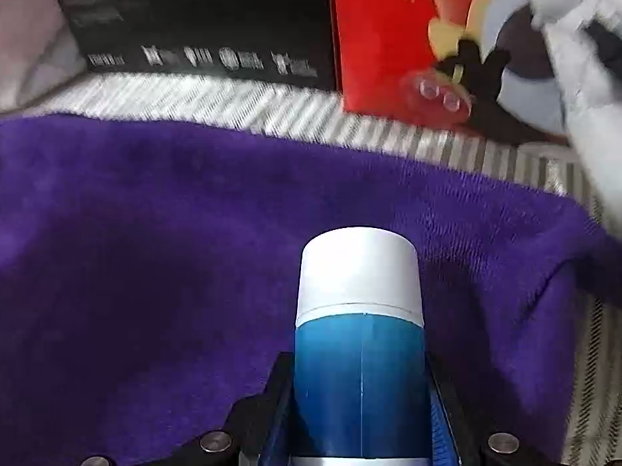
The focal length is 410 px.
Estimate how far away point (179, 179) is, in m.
0.162
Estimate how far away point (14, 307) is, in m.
0.150
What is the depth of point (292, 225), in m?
0.156
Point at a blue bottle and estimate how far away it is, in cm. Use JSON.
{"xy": [360, 373], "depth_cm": 9.6}
